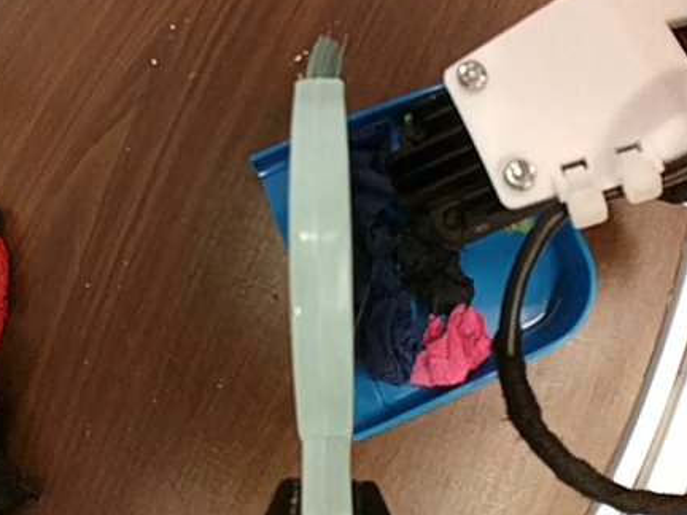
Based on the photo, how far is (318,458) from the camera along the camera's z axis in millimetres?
85

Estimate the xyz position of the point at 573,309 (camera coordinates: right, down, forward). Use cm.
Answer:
(9.1, 2.1, 20.0)

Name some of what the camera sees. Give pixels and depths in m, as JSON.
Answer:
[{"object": "blue dustpan", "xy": [547, 291], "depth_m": 0.214}, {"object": "mint-green brush", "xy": [323, 261], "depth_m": 0.085}]

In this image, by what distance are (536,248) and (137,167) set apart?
7.61 inches

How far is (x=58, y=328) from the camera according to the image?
227 mm

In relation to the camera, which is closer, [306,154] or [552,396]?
[306,154]

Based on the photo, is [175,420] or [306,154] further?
[175,420]

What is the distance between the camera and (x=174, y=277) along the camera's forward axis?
22.8 cm

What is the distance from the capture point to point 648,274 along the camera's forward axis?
0.21 metres

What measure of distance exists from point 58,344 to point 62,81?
0.460 ft

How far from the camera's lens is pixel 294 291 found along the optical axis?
0.278ft

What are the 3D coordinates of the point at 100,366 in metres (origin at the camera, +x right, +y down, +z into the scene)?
(-0.109, 0.050, 0.223)

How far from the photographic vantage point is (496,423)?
20.7 cm

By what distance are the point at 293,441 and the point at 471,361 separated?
79 mm

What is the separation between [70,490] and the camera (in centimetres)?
21.3

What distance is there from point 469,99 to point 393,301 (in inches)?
3.61

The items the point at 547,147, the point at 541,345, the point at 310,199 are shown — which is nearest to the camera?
the point at 310,199

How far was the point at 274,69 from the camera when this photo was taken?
0.24m
